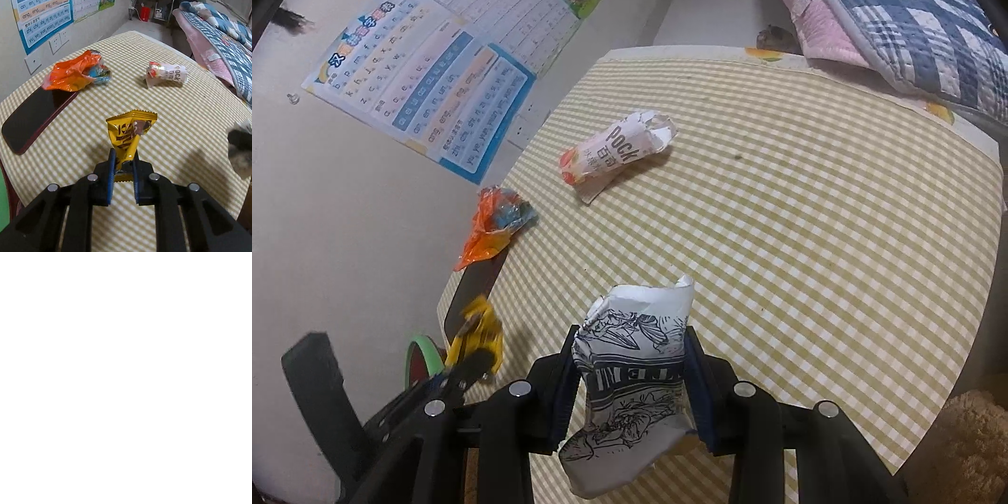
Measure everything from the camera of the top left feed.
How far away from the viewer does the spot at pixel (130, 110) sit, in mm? 221 mm
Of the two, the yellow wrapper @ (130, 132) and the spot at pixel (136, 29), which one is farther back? the spot at pixel (136, 29)
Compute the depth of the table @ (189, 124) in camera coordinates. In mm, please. 222 mm
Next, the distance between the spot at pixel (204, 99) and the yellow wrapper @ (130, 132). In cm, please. 23.7 cm
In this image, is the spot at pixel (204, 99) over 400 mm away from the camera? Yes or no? no
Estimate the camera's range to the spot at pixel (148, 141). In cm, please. 19.9 cm
